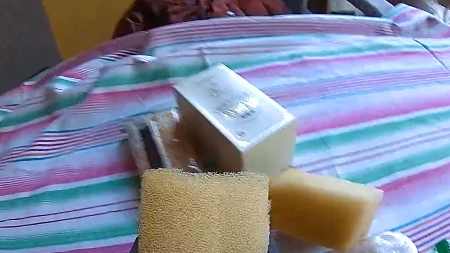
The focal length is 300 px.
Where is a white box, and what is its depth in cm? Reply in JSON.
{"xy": [230, 121], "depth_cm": 20.7}
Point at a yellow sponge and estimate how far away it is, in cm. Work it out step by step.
Position in the image: (203, 232)
Edges: (139, 242), (267, 248)
Apparent size = sqrt((267 - 139)^2 + (248 - 242)^2) = 128 px
True size: about 4.5 cm
Distance = focal length * true size / apparent size = 300 * 4.5 / 128 = 10.5 cm
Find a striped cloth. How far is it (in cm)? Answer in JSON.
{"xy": [403, 106], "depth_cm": 26.1}
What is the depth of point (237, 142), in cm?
19.5
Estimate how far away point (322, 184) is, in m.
0.160
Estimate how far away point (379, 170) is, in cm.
22.0
